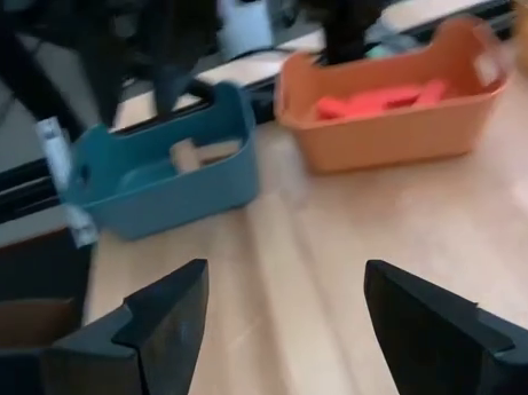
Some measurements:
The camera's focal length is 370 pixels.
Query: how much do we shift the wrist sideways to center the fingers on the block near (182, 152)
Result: 10.1cm to the left, more or less.
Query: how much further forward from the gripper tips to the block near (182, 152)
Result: The block near (182, 152): 35.6cm.
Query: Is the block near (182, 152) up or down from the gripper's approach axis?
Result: You'd move down.
